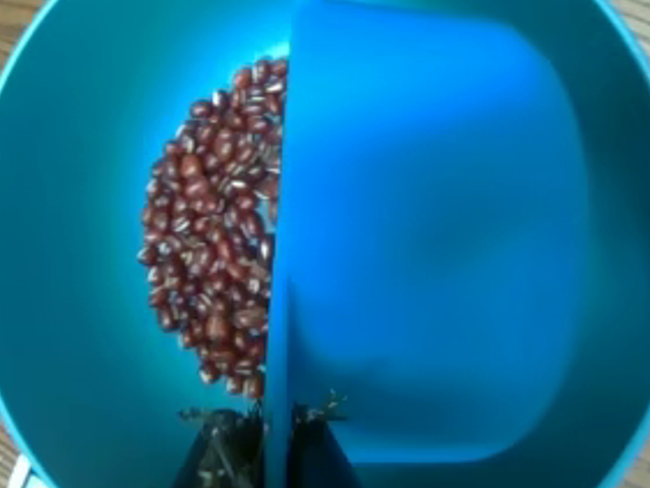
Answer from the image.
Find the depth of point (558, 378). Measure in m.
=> 0.179 meters
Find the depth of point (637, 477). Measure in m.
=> 0.249 meters
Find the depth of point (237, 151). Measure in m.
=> 0.223 meters
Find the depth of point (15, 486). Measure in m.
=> 0.277 meters
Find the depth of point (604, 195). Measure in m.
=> 0.173 meters
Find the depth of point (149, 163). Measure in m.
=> 0.229 meters
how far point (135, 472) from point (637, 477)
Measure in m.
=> 0.157 meters
